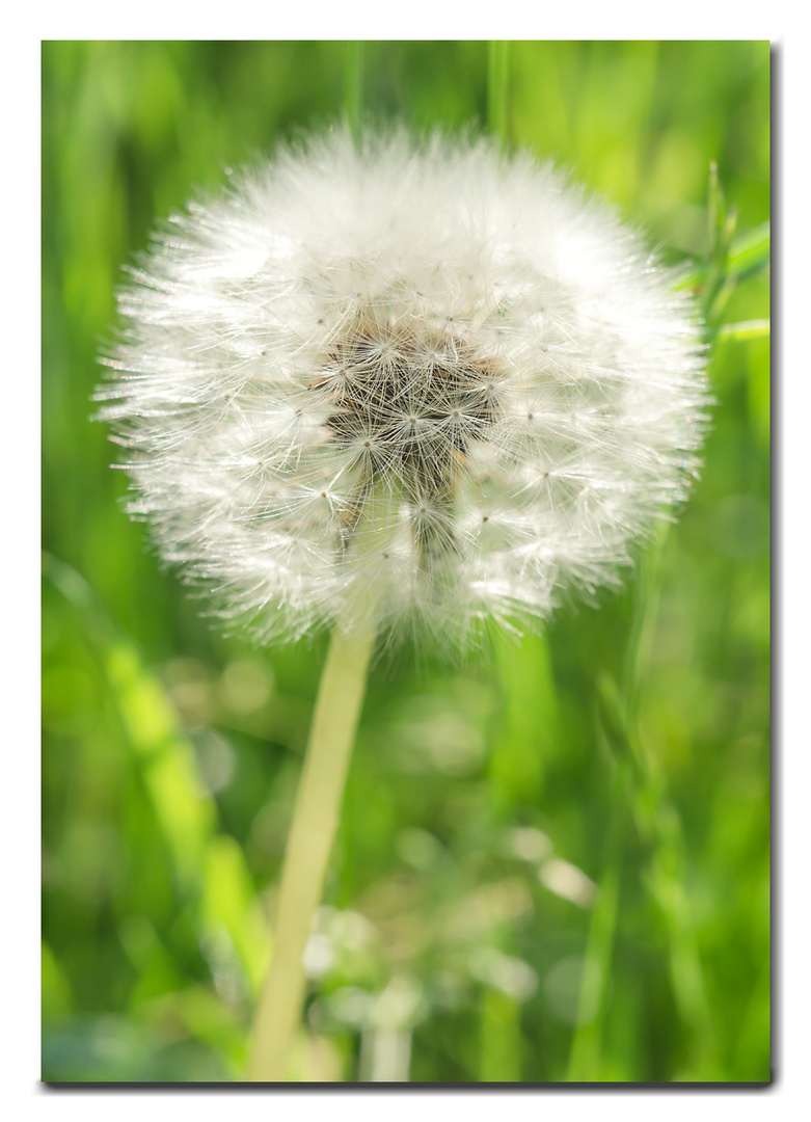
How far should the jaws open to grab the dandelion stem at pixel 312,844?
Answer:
0.3 cm.
